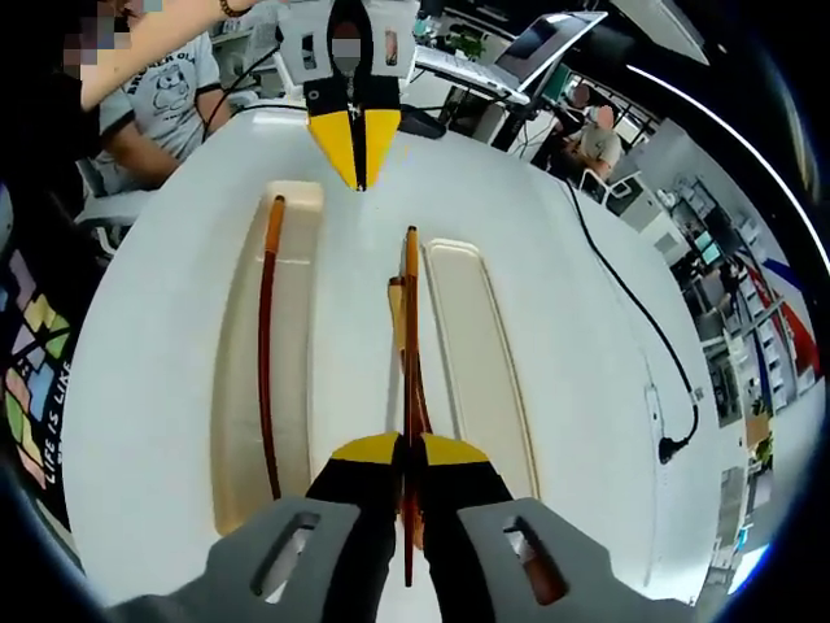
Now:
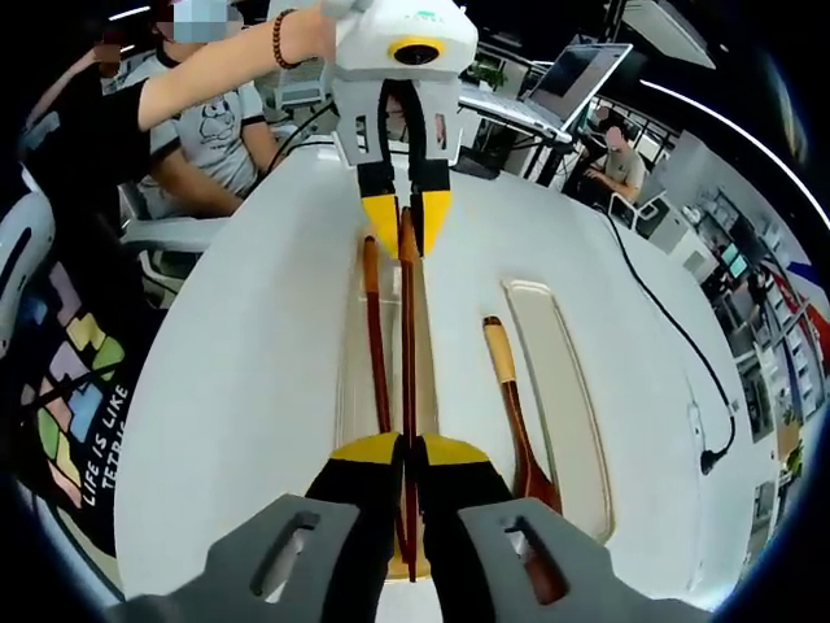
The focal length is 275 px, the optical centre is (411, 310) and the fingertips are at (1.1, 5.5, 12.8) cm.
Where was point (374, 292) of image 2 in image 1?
[271, 252]
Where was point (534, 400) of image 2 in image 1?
[442, 370]
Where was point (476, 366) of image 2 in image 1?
[378, 335]
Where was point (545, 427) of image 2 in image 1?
[453, 401]
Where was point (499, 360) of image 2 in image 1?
[398, 324]
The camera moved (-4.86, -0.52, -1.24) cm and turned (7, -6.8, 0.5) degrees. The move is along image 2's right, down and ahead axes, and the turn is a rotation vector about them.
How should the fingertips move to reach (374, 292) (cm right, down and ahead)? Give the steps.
Match in image 1: (271, 252)
Lens distortion: too large to triangulate
Estimated depth ≈ 19.6 cm
Right of the camera = (x − centre x) × depth ÷ focal length = (374 − 411) × 19.6 ÷ 275 = -2.6 cm
Down from the camera = (y − centre y) × depth ÷ focal length = (292 − 310) × 19.6 ÷ 275 = -1.3 cm
From the fingertips = (right, down, depth) − fingertips = (-2.6, -1.3, 19.6) − (1.1, 5.5, 12.8) = (-3.7, -6.8, 6.8) cm
Is that point where the fingertips would close? no
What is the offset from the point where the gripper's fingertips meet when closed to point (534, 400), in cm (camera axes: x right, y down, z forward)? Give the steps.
Match in image 1: (442, 370)
Lens distortion: too large to triangulate
Estimated depth ≈ 17.6 cm
Right of the camera ≈ 8.9 cm
Down from the camera ≈ 6.5 cm
From the fingertips = (right, down, depth) − fingertips = (8.9, 6.5, 17.6) − (1.1, 5.5, 12.8) = (7.8, 1.0, 4.8) cm
Is that point where the fingertips would close? no
